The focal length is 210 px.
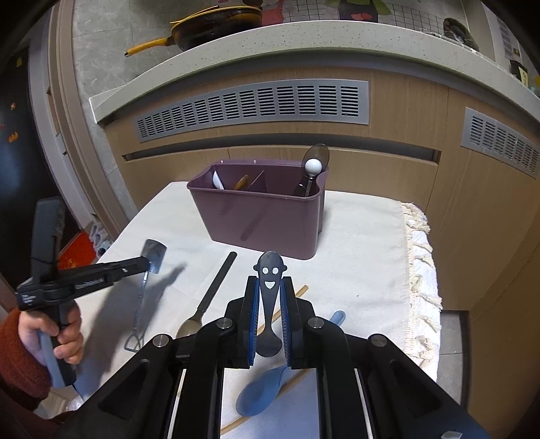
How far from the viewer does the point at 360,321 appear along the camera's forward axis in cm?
20.2

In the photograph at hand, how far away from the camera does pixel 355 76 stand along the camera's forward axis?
0.828 feet

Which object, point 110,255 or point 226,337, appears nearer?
point 226,337

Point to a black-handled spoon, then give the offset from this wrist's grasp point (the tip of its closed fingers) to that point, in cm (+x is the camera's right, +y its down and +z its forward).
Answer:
(216, 287), offset (-7.2, 4.3, 14.0)

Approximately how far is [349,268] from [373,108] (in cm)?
26.7

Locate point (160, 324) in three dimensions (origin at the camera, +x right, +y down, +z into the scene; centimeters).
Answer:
(-14.4, 12.7, 23.1)

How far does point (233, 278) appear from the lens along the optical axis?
0.915 ft

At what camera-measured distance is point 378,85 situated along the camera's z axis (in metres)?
0.246

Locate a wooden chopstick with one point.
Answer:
(299,292)

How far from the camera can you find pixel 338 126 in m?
0.324

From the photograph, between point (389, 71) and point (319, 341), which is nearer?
point (319, 341)

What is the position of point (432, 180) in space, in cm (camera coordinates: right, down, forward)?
(32.1, -9.6, 30.7)

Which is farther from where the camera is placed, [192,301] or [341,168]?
[341,168]

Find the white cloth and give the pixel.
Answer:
(354, 253)

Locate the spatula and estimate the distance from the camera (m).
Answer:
[156, 253], 0.236 m

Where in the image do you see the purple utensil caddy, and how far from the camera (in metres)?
[257, 216], 0.262 metres

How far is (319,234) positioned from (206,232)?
19.6cm

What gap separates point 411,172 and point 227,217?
345 millimetres

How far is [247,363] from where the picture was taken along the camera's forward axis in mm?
65

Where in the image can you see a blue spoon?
(267, 388)

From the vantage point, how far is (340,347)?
62 mm

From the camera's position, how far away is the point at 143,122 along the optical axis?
1.453 feet

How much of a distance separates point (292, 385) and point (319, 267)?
157mm
